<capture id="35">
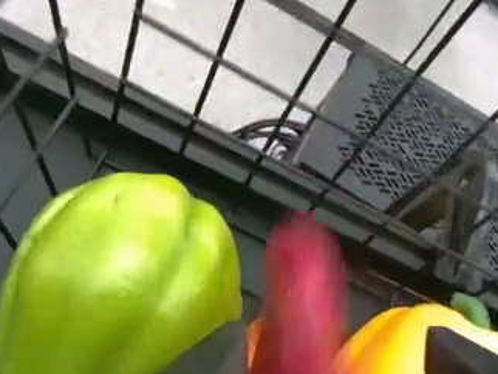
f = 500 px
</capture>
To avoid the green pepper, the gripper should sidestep right.
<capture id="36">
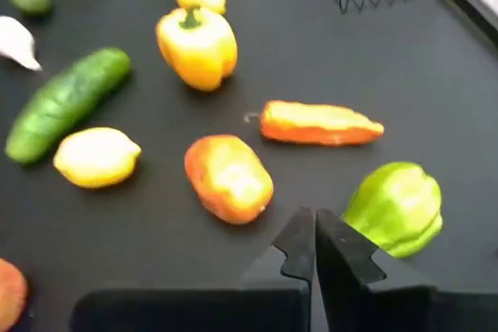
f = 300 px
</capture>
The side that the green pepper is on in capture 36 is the right.
